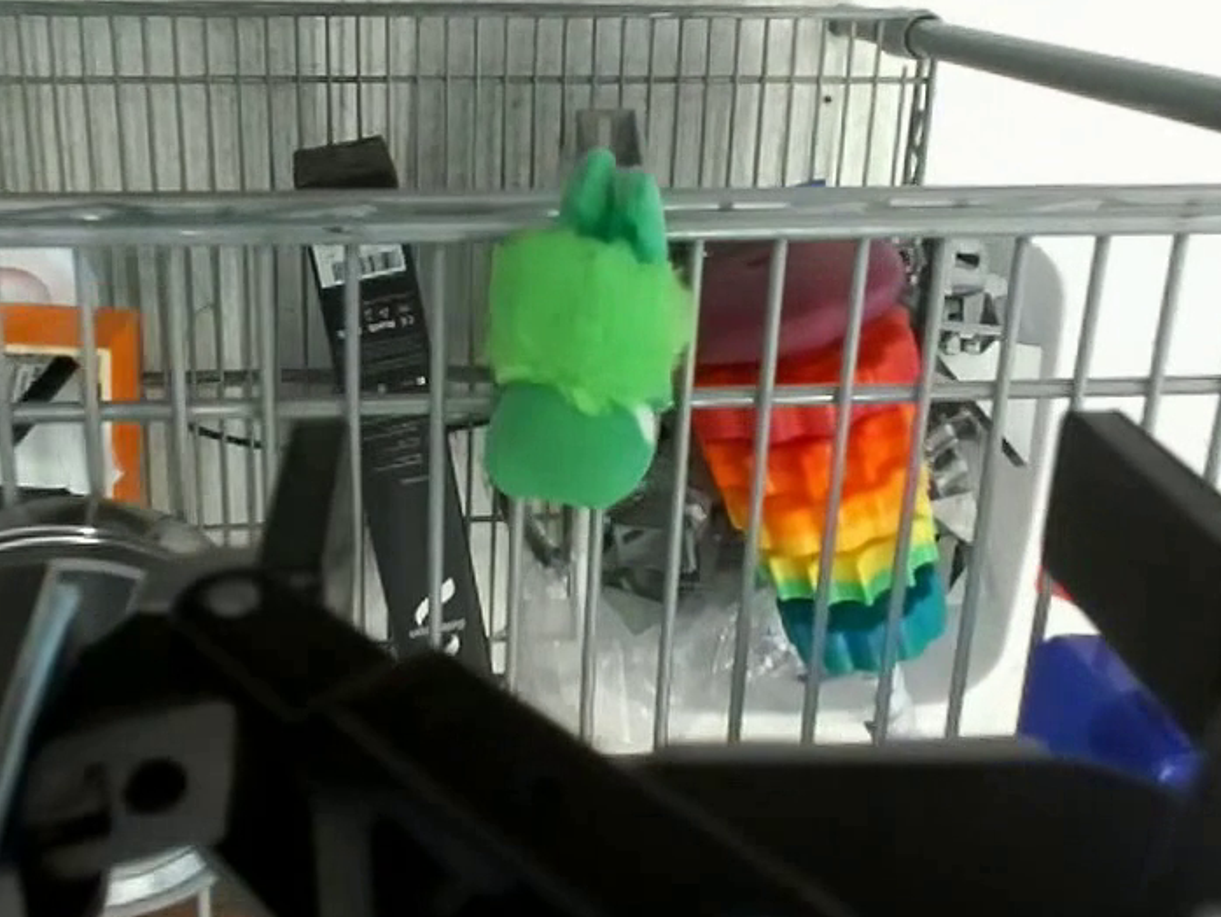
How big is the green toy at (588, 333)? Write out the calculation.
Physical size ≈ 9.2 cm
Edges: (578, 507), (600, 145)
Size in the image = sqrt((600 - 578)^2 + (507 - 145)^2) = 363 px
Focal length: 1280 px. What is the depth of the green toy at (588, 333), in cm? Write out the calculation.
Depth = focal length * physical size / size in the image = 1280 * 9.2 / 363 = 32.4 cm
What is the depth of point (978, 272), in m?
0.778
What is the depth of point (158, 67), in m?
0.975
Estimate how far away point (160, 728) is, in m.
0.100
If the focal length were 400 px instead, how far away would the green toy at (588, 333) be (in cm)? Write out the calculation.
Depth = focal length * physical size / size in the image = 400 * 9.2 / 363 = 10.1 cm
